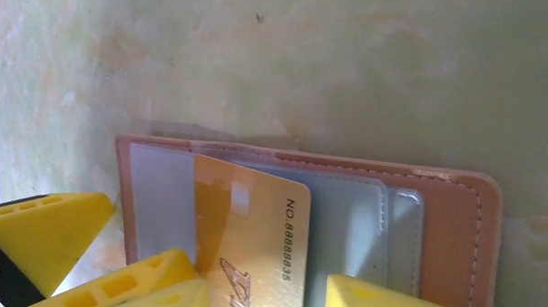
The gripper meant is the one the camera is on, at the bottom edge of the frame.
**So is the reddish-brown card holder at (457, 227) left of the fingers, or right of them?**
Right

**The golden credit card at (258, 245) closer than 40 millimetres to the fingertips? Reply YES or NO.**
YES

**Which way in the onboard image, up or down, gets the tool pointing at the reddish-brown card holder at (457, 227)?**
Up

